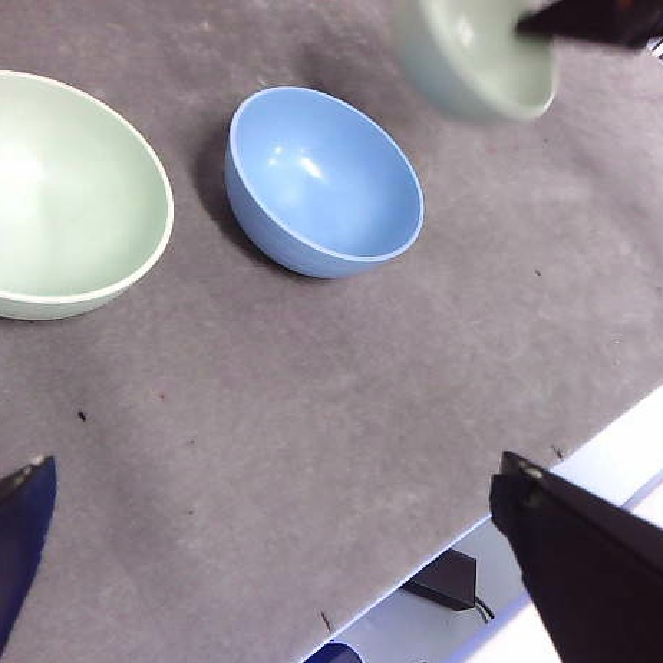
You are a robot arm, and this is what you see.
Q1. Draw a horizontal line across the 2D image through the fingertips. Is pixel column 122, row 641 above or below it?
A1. Below.

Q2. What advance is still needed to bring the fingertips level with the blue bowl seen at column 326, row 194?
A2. Approximately 359 mm.

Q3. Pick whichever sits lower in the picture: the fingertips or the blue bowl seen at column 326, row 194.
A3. The fingertips.

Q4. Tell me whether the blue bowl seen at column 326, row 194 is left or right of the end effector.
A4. Right.

